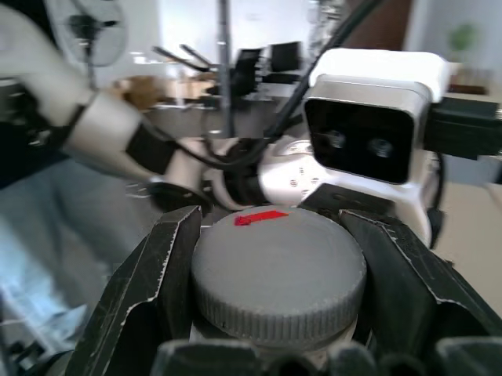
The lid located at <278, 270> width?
about 4.2 centimeters
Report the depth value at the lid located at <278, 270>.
about 7.7 centimeters
